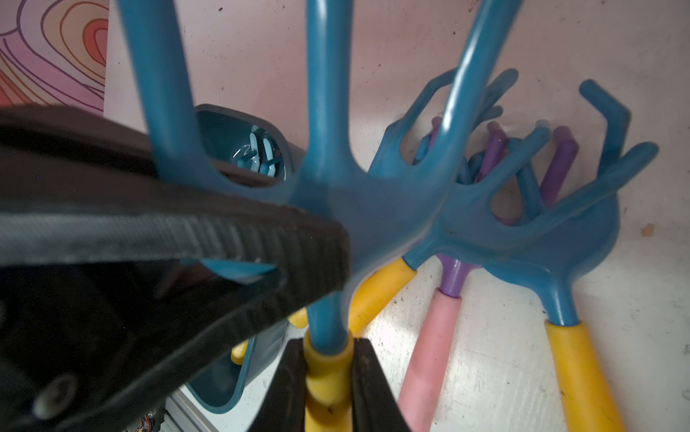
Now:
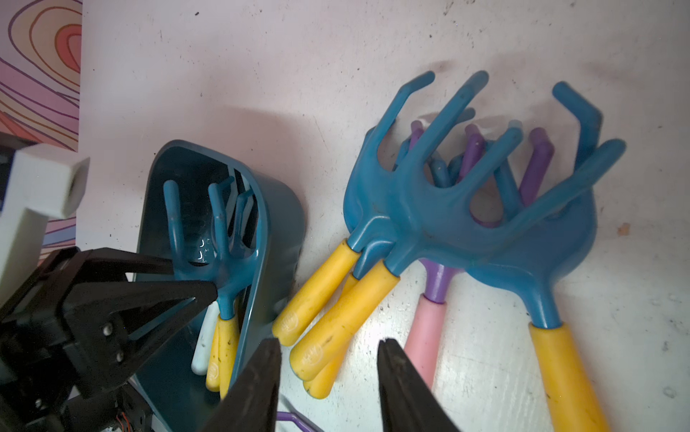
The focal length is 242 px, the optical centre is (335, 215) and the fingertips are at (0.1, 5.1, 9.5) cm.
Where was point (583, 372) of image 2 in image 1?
[600, 371]
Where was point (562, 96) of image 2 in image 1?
[590, 94]
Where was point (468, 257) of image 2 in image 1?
[486, 254]
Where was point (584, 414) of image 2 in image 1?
[599, 412]
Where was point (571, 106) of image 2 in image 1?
[598, 105]
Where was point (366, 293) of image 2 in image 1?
[382, 284]
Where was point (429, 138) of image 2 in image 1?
[452, 133]
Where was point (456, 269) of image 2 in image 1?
[473, 265]
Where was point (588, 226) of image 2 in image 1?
[610, 227]
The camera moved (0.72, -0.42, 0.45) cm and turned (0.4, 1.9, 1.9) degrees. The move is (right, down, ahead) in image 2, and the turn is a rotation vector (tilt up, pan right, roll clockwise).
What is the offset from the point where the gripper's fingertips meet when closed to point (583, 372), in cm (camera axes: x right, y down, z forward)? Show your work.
Same point in image 1: (600, 371)
Lens distortion: small
Corrected for the turn = (600, 371) rotated by (-0.4, -1.9, -1.9) degrees = (589, 359)
Disparity in y = 359 - 372 = -13 px
Pixels from centre = 359 - 215 = 144 px
Depth = (focal length * move down - pixels from centre * move ahead) / disparity = (242 * (-0.42) - 144 * 0.45) / (-13) = (-101.64 - 64.8) / (-13) = -166.44 / (-13) = 12.8 cm
Right of the camera: about 13.2 cm
Down from the camera: about 7.8 cm
From the fingertips = (right, down, depth) - fingertips = (13.2, 7.8, 12.8) - (0.1, 5.1, 9.5) = (13.1, 2.7, 3.3) cm
Would closing now pinch that exact spot? no
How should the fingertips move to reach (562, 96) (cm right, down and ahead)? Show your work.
Same point in image 1: (590, 94)
Lens distortion: small
Corrected for the turn = (590, 94) rotated by (-0.4, -1.9, -1.9) degrees = (569, 92)
Disparity in x = 569 - 562 = 7 px, too small to triangulate
Depth: about 13.4 cm
Right of the camera: about 12.7 cm
Down from the camera: about -6.2 cm
From the fingertips = (right, down, depth) - fingertips = (12.7, -6.2, 13.4) - (0.1, 5.1, 9.5) = (12.6, -11.3, 3.9) cm
Would closing now pinch that exact spot? no
